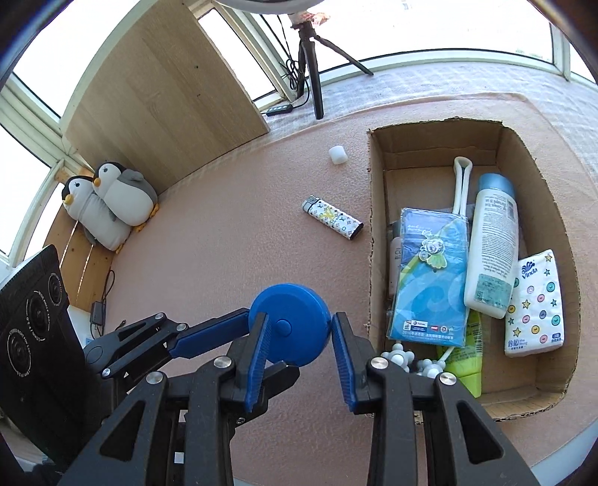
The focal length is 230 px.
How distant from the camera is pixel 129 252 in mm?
528

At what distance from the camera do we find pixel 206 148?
1.488 ft

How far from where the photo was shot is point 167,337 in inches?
4.78

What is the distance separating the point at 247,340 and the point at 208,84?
1.537ft

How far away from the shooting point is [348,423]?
0.552 ft

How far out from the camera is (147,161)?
18.63 inches

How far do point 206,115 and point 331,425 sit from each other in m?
0.552

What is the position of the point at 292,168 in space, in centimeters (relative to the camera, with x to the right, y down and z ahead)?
(-1.2, -14.1, 33.6)

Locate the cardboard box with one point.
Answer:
(371, 239)

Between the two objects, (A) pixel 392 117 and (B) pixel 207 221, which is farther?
(B) pixel 207 221

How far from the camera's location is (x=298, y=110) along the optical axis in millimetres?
414

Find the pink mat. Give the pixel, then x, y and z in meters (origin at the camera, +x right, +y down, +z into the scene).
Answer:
(224,243), at (-0.115, -0.024, 0.335)

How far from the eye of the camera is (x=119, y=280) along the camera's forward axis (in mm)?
502

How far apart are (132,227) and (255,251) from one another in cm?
54.5

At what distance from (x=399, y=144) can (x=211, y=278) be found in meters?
0.303

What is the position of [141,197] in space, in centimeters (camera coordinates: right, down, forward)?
(-41.1, -16.0, 47.7)

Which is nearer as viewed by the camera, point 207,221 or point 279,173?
point 279,173

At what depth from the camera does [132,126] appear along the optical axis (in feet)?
1.254

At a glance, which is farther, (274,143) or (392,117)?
(274,143)

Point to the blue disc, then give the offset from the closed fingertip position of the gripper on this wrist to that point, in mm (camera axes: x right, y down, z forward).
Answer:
(289, 323), offset (-7, -1, -5)
